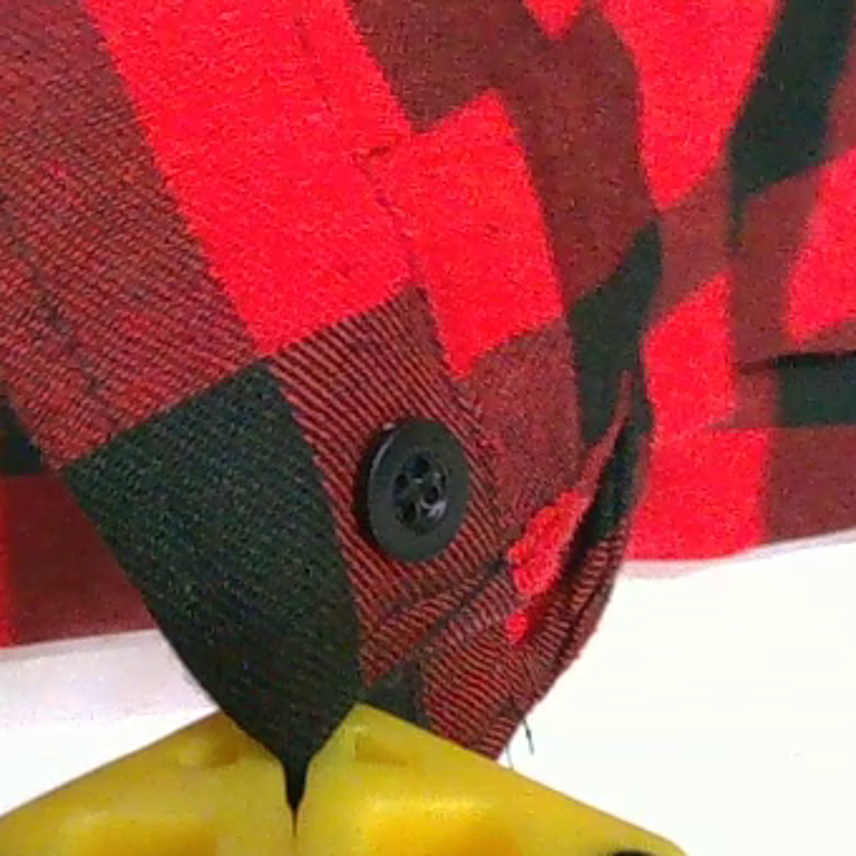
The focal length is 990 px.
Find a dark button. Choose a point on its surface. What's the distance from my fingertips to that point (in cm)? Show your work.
Where the fingertips would meet: at (299, 754), depth ≈ 9.4 cm
Dark button: at (414, 482), depth ≈ 8.1 cm
Ahead = object depth - fingertip depth = 8.1 - 9.4 = -1.3 cm
Right of the fingertips ≈ 0.9 cm
Down from the fingertips ≈ -2.7 cm
Straight-line distance = √(ahead² + right² + down²) = √((-1.3)² + 0.9² + (-2.7)²) = 3.1 cm
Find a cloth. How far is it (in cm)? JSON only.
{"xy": [587, 162], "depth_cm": 11.7}
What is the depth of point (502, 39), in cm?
10.8
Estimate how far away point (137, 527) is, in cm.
7.2
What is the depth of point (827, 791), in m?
0.24
